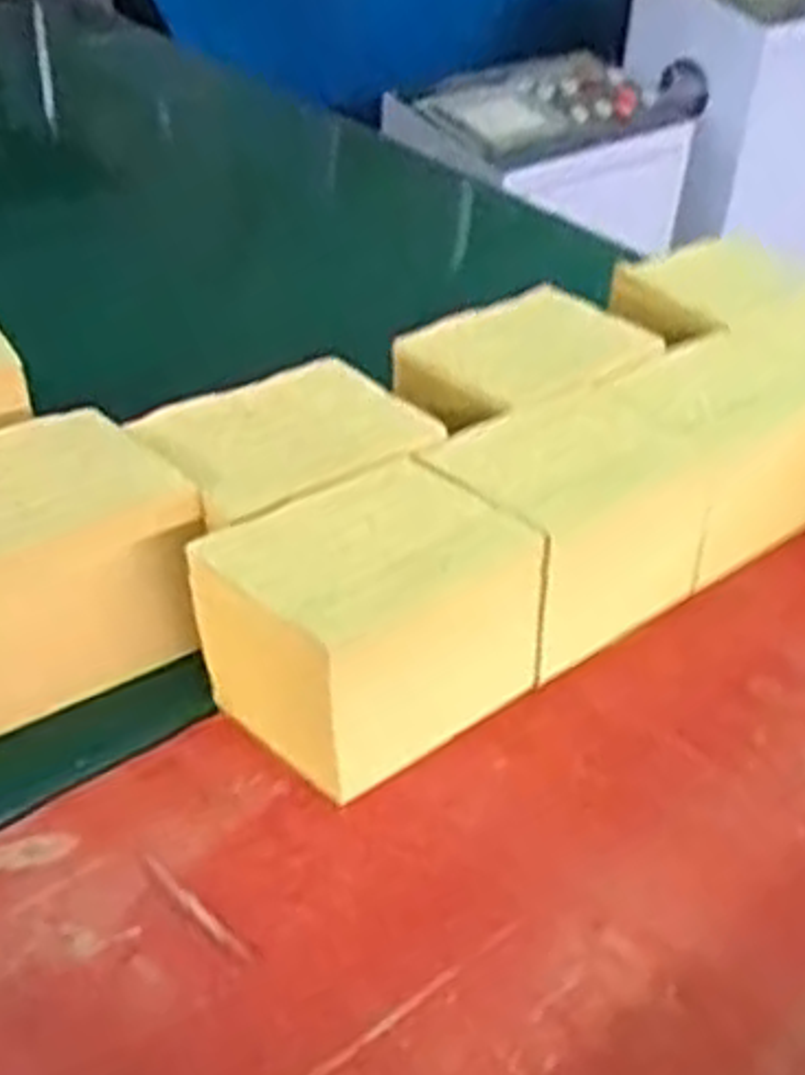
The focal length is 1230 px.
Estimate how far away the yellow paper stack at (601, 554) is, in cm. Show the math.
Opposite edges: (529, 407), (644, 624)
Physical size ≈ 16.3 cm
Apparent size = √((644 - 529)² + (624 - 407)²) = 246 px
Depth = focal length · physical size / apparent size = 1230 · 16.3 / 246 = 81.5 cm
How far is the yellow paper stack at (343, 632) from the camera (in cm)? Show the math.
Opposite edges: (211, 691), (545, 557)
Physical size ≈ 21.2 cm
Apparent size = √((545 - 211)² + (691 - 557)²) = 360 px
Depth = focal length · physical size / apparent size = 1230 · 21.2 / 360 = 72.4 cm
